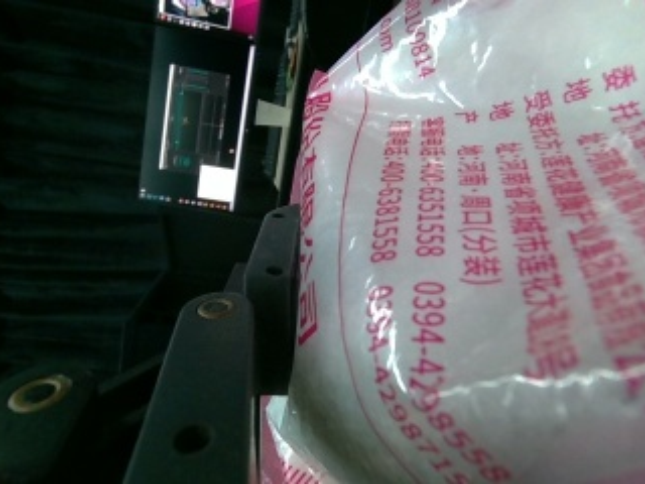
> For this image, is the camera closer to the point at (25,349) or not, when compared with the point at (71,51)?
Nope
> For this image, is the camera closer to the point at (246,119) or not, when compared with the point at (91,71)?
Yep
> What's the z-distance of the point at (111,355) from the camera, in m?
2.14
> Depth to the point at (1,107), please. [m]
1.89
